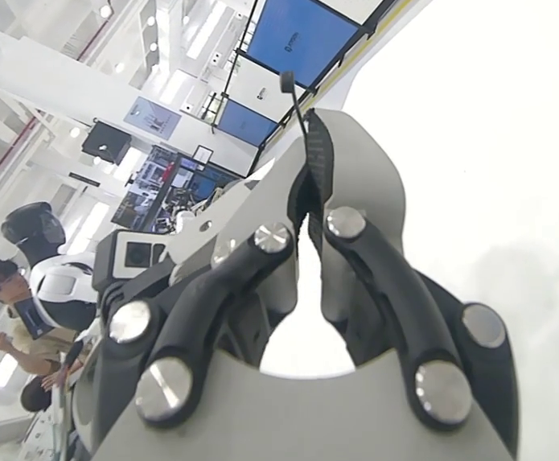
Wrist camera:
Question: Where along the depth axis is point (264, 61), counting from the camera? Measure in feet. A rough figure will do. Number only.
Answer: 12

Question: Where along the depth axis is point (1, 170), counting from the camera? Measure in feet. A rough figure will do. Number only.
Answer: 18

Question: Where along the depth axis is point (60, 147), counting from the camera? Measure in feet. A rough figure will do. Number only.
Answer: 19

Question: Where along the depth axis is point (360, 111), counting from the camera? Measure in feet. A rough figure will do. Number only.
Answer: 2

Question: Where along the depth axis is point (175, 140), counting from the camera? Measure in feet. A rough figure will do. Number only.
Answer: 15

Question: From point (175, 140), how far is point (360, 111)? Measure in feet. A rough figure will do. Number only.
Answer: 14

